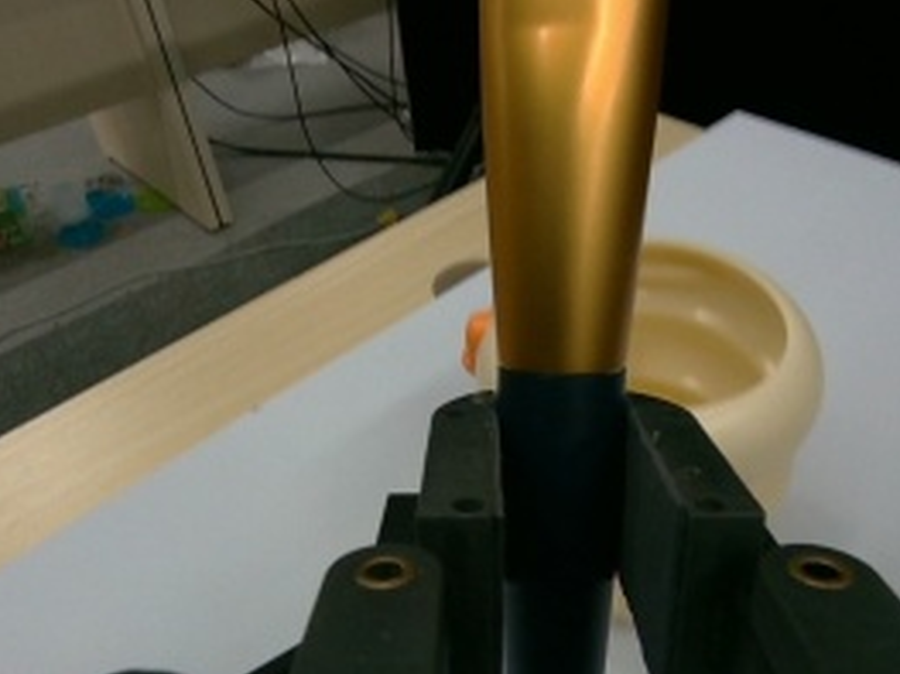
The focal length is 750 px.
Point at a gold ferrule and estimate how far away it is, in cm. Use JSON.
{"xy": [569, 42], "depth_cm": 7.7}
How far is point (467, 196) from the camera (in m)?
0.51
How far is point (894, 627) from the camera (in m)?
0.06
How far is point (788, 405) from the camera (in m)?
0.20
